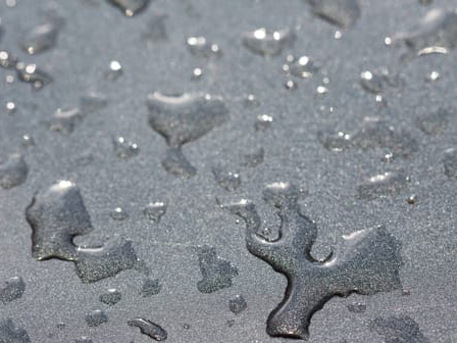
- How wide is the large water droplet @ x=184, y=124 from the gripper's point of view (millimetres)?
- 13 millimetres
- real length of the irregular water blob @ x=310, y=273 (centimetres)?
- 2.7 centimetres
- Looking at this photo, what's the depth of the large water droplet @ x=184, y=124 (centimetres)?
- 16.9 centimetres
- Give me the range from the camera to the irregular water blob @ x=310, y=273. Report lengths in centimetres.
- 15.1 centimetres
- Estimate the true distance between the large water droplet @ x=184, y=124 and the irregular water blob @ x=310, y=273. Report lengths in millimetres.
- 33 millimetres
